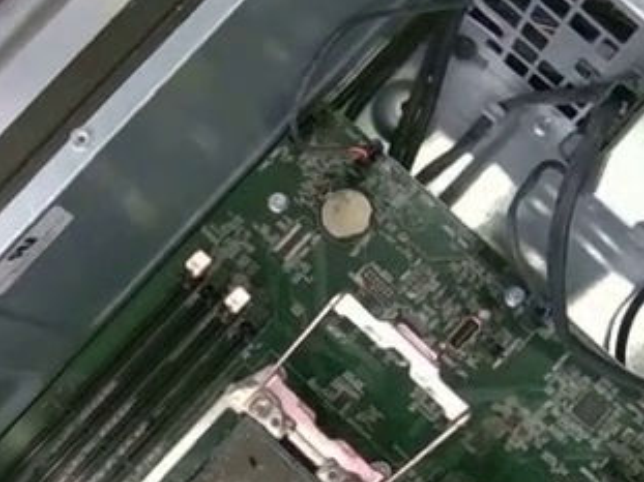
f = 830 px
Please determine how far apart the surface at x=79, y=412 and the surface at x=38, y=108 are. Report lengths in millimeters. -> 167
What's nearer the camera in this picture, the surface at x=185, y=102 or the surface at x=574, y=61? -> surface at x=185, y=102
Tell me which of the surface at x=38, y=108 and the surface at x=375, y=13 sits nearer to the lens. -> surface at x=38, y=108
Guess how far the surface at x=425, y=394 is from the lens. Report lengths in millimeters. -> 319
